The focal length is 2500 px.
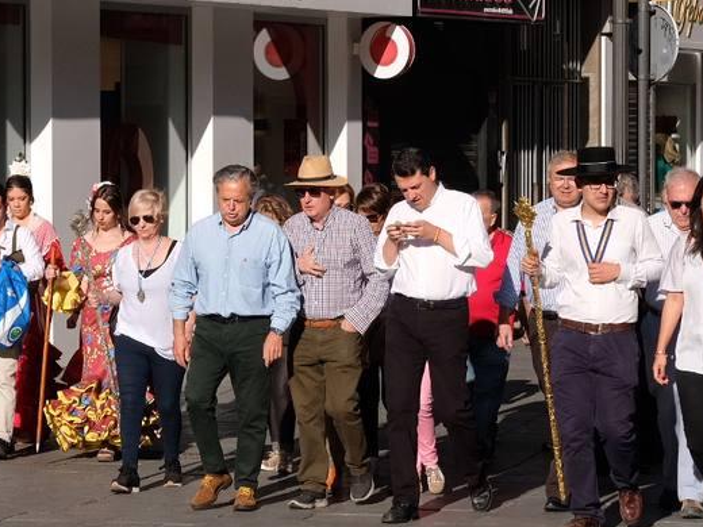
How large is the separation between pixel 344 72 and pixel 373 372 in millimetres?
11253

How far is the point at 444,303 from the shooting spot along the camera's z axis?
42.7ft

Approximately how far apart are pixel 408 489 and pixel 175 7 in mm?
10837

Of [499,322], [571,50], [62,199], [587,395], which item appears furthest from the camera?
[571,50]

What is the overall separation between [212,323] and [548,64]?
52.4ft

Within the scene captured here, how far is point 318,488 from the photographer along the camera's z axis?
1374 centimetres

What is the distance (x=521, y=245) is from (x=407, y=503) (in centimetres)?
352

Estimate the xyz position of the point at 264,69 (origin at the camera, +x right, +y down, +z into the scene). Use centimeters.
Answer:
(-85, -189, 2440)

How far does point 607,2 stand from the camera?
29.8 meters

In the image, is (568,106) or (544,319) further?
(568,106)

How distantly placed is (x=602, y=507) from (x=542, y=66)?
52.4ft

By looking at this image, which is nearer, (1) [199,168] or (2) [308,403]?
(2) [308,403]

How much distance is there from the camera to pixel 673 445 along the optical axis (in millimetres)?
13214

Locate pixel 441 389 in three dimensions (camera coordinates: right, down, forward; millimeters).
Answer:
(473, 665, 13151)

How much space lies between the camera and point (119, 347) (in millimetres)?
14412

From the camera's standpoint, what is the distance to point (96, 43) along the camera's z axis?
22.2 metres

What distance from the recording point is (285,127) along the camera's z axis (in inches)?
984

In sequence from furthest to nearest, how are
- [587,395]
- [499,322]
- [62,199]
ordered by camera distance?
[62,199]
[499,322]
[587,395]

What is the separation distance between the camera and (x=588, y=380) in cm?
1237

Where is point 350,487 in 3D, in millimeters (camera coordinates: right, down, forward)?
(-4, 1273, 14224)

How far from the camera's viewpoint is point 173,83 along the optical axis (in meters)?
23.4

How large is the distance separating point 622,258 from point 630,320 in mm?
311

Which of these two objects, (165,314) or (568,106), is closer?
(165,314)
